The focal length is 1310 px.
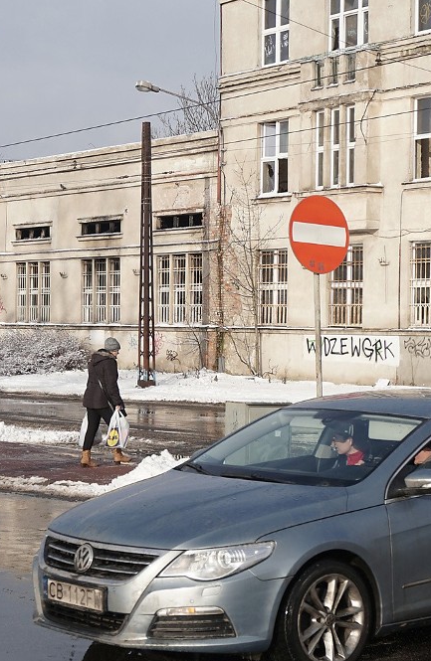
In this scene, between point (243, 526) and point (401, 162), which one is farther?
point (401, 162)

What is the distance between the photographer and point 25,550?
10710 millimetres

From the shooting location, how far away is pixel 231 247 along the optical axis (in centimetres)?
4052

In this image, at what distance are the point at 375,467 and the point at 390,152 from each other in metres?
28.7

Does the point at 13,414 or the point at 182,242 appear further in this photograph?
the point at 182,242

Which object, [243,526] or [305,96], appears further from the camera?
[305,96]

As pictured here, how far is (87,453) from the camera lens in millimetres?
16901

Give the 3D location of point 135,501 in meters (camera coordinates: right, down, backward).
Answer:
(-0.44, 0.94, -7.18)

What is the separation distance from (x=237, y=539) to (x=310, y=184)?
31531 mm

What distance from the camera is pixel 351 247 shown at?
120 feet

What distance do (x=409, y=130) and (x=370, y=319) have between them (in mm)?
5098

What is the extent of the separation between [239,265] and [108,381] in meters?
23.4

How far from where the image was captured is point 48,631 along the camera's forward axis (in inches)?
306

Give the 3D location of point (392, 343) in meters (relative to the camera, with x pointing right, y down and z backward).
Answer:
(4.64, 0.34, -34.70)

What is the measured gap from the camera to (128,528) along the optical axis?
675 cm

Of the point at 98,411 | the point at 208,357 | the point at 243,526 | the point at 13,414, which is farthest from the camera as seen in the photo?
the point at 208,357

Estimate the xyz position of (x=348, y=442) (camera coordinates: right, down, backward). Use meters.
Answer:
(0.77, 0.65, -7.63)

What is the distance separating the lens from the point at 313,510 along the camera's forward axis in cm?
676

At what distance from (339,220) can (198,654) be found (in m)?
6.59

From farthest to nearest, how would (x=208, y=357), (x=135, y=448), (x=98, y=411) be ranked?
(x=208, y=357), (x=135, y=448), (x=98, y=411)

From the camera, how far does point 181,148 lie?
42.6 meters

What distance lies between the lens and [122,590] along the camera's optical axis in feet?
21.1

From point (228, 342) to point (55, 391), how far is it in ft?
18.9
